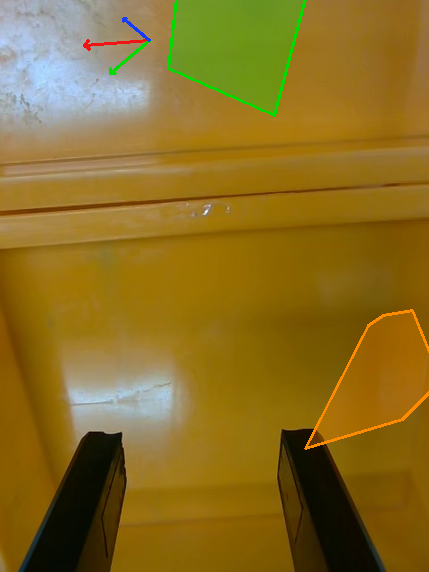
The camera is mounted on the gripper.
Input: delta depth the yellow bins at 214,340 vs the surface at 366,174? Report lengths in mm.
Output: 97
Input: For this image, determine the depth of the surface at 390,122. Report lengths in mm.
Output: 204
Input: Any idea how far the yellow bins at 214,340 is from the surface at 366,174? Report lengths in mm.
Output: 146
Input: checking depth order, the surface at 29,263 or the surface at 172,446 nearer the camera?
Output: surface at 29,263
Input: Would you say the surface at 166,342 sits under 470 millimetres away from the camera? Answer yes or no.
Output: Yes
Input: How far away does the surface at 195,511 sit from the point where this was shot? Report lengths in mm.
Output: 303
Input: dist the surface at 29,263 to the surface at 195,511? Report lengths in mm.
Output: 250
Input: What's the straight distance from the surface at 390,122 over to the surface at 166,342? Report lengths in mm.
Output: 198
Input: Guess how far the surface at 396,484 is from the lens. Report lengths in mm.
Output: 296
